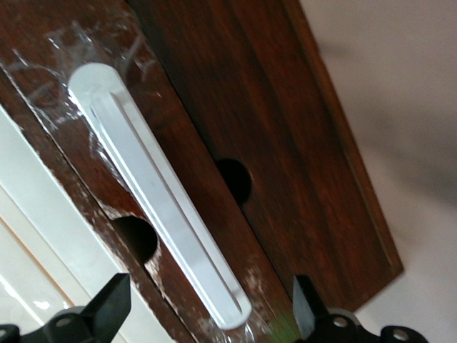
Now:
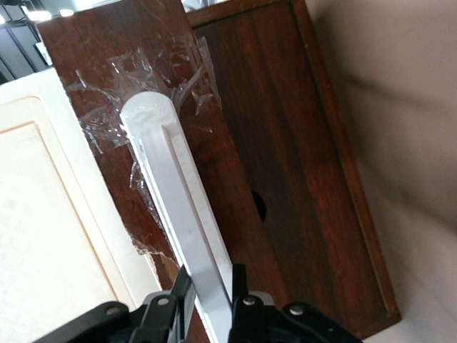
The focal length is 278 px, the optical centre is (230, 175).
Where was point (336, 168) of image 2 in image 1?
[323, 119]
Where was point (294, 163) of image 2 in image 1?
[277, 120]
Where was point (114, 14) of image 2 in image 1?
out of view
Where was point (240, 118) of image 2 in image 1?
[206, 71]
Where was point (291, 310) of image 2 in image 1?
on the gripper
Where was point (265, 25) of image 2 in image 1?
out of view
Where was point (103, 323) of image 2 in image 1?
on the gripper
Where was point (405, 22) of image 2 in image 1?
out of view
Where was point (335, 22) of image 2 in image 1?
out of view
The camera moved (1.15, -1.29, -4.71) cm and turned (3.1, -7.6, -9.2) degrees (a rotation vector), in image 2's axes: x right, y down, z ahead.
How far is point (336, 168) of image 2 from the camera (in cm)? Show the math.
In image 1: (323, 119)
Lens distortion: small
With the camera's turn undone = (323, 119) rotated by (-3.1, 7.6, 9.2) degrees = (372, 151)
Shift in x = 372 - 336 = 36 px
Pixels from centre = 372 - 230 = 142 px
Depth = (focal length × move right - pixels from centre × move ahead) / shift = (278 × 1.15 - 142 × (-4.71)) / 36 = (319.7 - (-668.82)) / 36 = 988.52 / 36 = 27.5 cm
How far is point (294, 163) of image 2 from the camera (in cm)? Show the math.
In image 1: (277, 120)
Lens distortion: small
With the camera's turn undone = (277, 120) rotated by (-3.1, 7.6, 9.2) degrees = (323, 145)
Shift in x = 323 - 294 = 29 px
Pixels from centre = 323 - 230 = 93 px
Depth = (focal length × move right - pixels from centre × move ahead) / shift = (278 × 1.15 - 93 × (-4.71)) / 29 = (319.7 - (-438.03)) / 29 = 757.73 / 29 = 26.1 cm
